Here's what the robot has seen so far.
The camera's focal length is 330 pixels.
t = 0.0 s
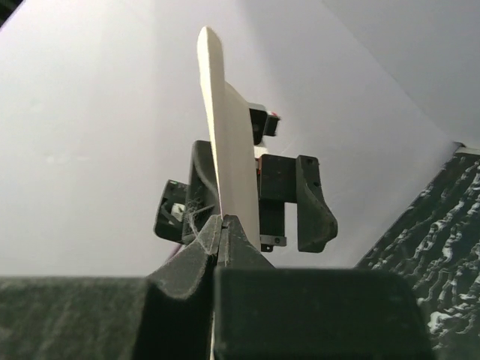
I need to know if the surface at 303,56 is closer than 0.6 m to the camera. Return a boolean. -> False
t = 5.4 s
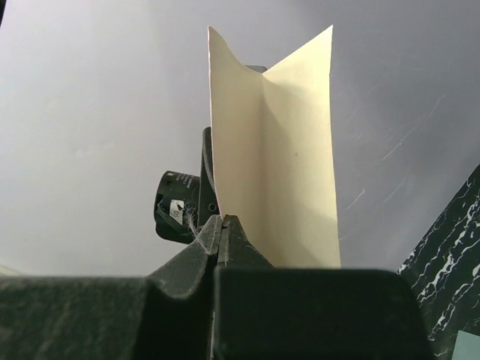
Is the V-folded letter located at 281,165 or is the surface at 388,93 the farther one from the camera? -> The surface at 388,93.
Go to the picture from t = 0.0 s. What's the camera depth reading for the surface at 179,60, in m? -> 0.710 m.
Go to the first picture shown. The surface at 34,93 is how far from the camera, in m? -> 0.687 m.
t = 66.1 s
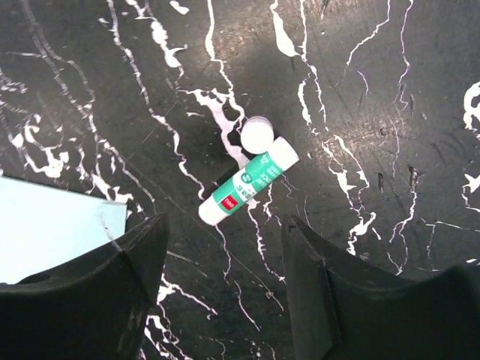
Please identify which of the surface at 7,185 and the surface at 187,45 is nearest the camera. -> The surface at 187,45.
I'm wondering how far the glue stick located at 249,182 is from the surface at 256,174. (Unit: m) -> 0.007 m.
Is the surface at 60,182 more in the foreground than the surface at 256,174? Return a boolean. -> False
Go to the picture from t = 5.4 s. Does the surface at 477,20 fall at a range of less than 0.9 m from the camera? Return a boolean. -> True
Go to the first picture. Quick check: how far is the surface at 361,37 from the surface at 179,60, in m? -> 0.416 m.
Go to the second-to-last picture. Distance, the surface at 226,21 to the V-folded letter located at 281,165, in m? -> 0.514 m.
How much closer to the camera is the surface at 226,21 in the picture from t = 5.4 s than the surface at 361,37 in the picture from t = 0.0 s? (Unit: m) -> 0.137 m.
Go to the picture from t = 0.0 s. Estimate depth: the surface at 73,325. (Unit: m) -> 0.030 m.
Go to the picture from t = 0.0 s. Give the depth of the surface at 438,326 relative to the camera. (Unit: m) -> 0.547 m.
